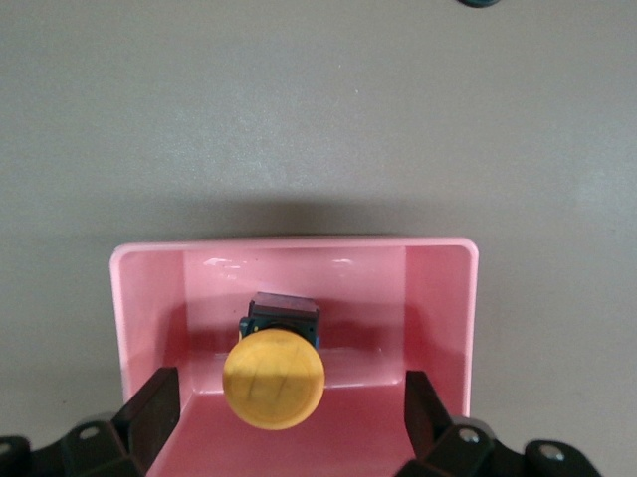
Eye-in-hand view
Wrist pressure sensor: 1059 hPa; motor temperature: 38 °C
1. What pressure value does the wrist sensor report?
1059 hPa
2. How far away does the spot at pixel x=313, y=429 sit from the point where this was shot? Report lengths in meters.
Roughly 0.201 m
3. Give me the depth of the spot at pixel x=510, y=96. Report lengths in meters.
Roughly 0.221 m
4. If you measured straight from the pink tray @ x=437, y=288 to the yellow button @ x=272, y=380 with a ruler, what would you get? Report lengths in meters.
Roughly 0.092 m
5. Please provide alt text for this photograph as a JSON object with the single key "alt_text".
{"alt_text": "A robotic gripper positioned over an open container on a plain surface, with a round-topped object inside."}
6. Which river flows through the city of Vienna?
The Danube
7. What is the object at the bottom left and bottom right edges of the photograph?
The gripper's black fingers
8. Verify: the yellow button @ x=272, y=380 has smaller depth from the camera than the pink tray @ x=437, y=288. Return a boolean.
True
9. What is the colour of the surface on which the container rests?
The surface is grey.
